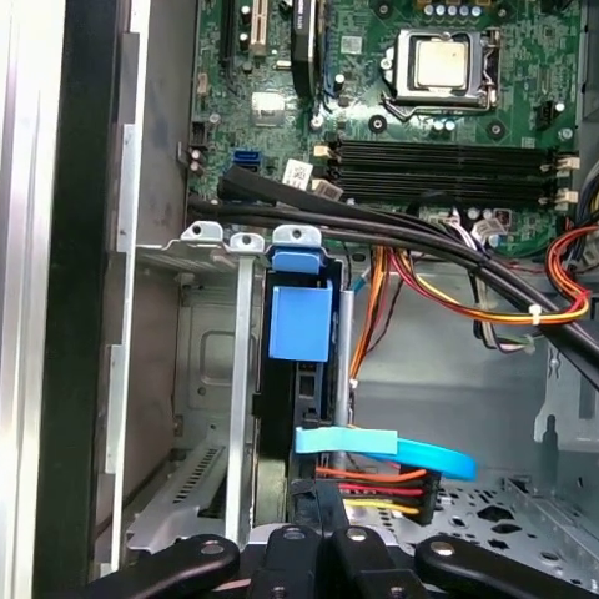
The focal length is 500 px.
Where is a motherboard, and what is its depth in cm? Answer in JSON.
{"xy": [431, 109], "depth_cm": 31.2}
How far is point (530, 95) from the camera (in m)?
0.311
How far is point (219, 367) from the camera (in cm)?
33.0
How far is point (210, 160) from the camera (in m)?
0.318
